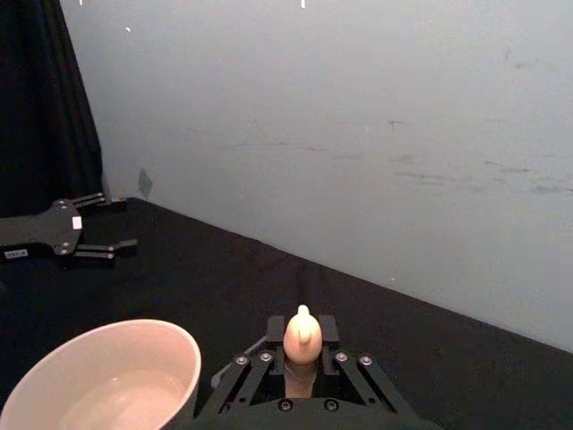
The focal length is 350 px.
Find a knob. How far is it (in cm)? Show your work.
Location: (301, 334)
Endpoints: (285, 351), (320, 351)
Span in pixels = 320 - 285 = 35 px
Actual span ≈ 1.4 cm
Distance = focal length * actual span / span in pixels = 350 * 1.4 / 35 = 14.0 cm
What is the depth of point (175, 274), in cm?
53.3
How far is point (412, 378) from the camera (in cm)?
34.3
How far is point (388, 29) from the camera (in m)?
0.384
